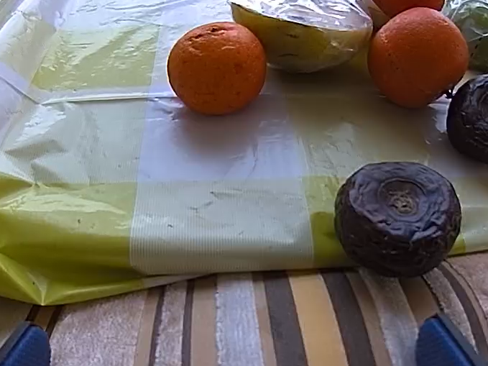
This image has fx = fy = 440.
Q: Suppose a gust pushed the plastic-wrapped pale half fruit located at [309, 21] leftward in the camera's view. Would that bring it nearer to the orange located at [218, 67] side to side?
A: yes
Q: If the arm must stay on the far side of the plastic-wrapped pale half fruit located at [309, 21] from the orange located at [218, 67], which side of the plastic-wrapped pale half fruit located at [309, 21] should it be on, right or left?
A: right
